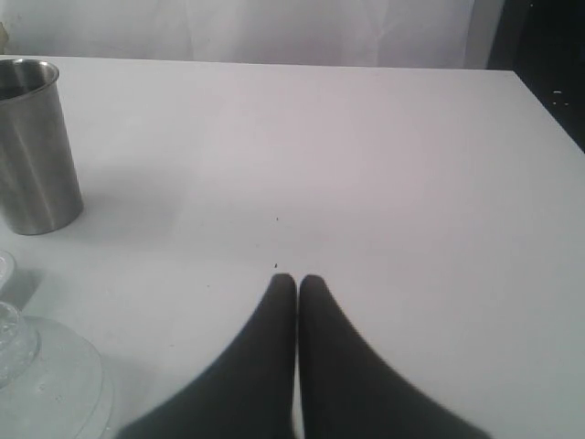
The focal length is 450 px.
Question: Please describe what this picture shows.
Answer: A mostly empty white surface is shown, with a metal cup and a clear, rounded object along its left side and a dark, pointed shape with a blurred outline at the bottom center.

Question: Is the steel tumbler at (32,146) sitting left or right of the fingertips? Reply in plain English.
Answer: Left, I think.

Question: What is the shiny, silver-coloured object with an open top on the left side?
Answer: A metal cup.

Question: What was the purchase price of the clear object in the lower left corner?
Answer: The photo does not reveal what the clear object cost.

